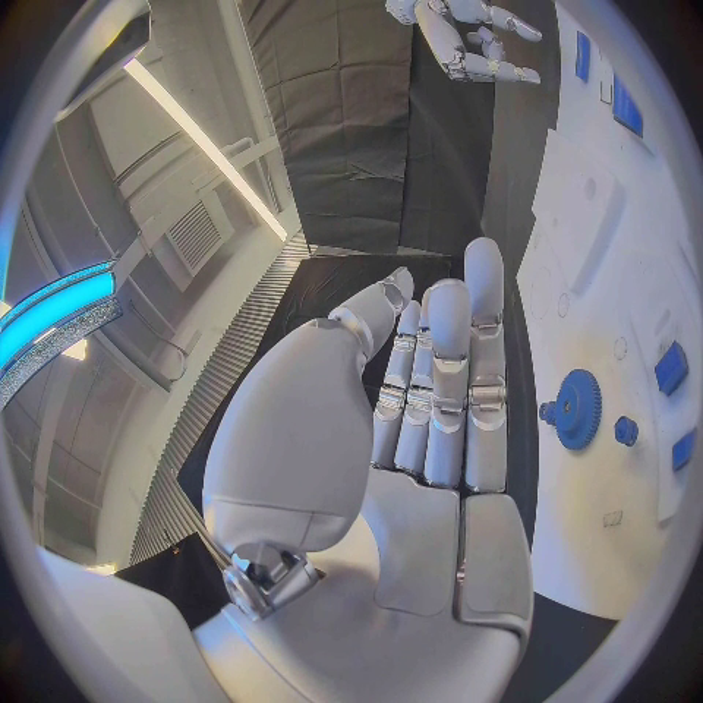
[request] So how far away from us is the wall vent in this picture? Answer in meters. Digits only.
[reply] 1.60
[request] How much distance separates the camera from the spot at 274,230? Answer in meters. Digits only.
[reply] 2.09
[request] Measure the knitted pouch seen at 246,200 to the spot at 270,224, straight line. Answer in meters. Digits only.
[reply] knitted pouch not visible
